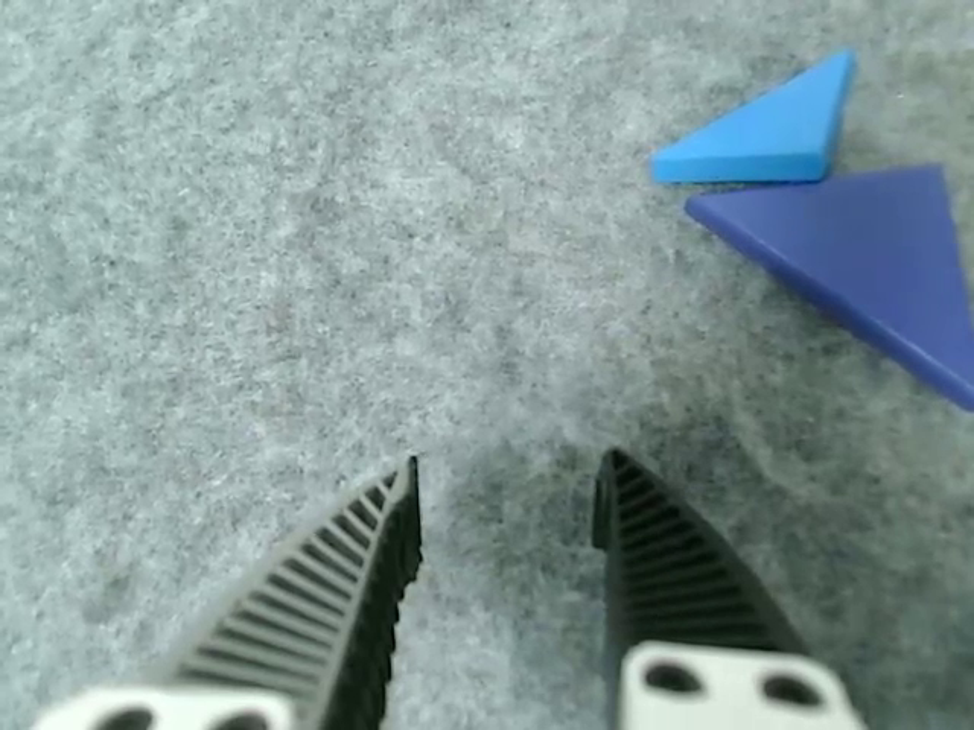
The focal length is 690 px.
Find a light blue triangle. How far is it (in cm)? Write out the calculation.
Pixel: (770, 130)
Edge pixels: (747, 103), (790, 182)
Span in pixels = sqrt((790 - 747)^2 + (182 - 103)^2) = 90 px
True span ≈ 1.8 cm
Depth = focal length * true span / span in pixels = 690 * 1.8 / 90 = 13.8 cm
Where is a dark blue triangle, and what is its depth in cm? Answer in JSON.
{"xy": [874, 250], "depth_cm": 13.4}
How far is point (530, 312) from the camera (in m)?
0.15
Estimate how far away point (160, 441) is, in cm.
16.5
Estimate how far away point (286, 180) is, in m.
0.17
